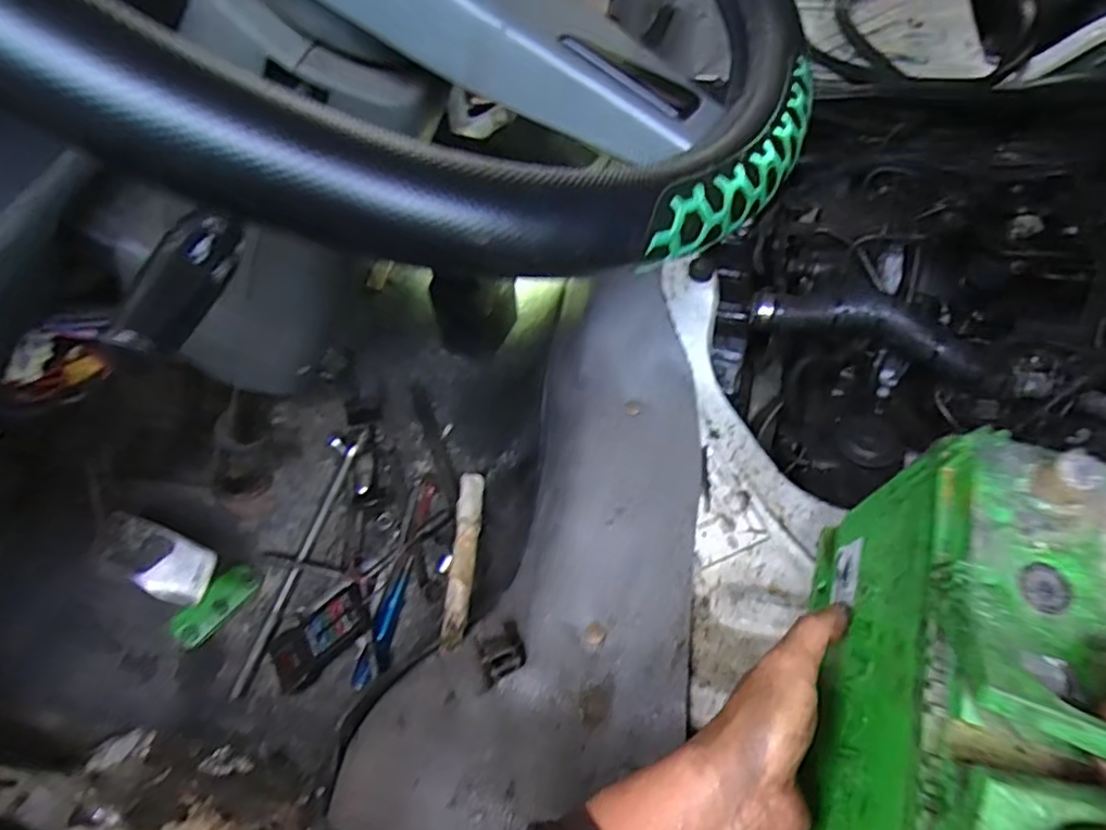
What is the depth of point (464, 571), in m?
0.716
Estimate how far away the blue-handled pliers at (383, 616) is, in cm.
76.5
